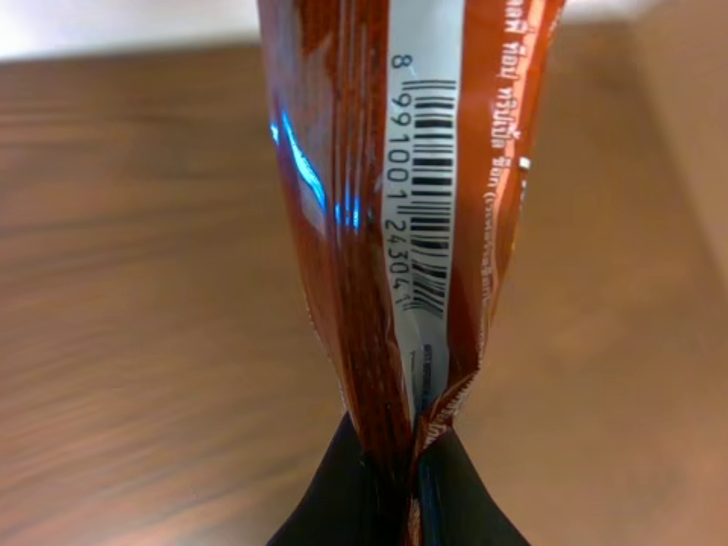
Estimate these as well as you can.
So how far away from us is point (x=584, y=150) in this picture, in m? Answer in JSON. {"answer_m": 0.528}
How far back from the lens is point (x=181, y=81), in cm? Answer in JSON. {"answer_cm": 39.3}
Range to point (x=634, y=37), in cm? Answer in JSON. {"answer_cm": 57.0}
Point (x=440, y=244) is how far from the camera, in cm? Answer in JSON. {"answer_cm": 7.4}
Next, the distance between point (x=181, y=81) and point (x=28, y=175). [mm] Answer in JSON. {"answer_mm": 129}
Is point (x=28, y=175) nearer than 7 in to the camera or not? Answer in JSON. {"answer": false}
